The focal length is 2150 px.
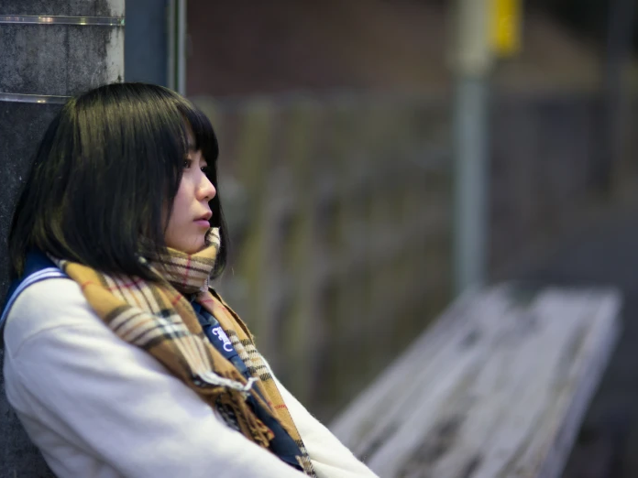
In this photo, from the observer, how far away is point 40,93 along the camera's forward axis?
147 inches

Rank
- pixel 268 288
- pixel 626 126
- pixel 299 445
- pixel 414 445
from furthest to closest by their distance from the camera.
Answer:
1. pixel 626 126
2. pixel 268 288
3. pixel 414 445
4. pixel 299 445

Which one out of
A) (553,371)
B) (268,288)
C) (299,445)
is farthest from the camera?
(268,288)

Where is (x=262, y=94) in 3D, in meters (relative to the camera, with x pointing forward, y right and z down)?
(14.93, -0.39, -1.00)

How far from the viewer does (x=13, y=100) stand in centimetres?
372

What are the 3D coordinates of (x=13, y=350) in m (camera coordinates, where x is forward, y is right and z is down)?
(3.07, -0.44, 0.16)

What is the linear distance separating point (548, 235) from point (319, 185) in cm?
1175

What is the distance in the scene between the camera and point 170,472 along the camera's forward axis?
3.04 m

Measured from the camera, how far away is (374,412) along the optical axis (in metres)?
6.48

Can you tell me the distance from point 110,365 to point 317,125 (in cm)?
772

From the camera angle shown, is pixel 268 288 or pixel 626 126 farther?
pixel 626 126

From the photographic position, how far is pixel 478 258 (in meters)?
13.2

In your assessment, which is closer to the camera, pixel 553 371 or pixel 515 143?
pixel 553 371

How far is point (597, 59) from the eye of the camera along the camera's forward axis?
129 ft

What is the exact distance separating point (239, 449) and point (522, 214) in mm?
17164

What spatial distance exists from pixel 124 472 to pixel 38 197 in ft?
1.56

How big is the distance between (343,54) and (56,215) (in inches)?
658

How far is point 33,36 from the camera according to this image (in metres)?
3.71

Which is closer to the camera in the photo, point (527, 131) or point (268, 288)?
point (268, 288)

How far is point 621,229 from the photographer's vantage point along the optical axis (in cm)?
2281

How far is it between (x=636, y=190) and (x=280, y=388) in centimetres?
2812

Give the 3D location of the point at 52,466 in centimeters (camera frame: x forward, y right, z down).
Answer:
(331, -41, 35)

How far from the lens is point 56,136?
3315 mm
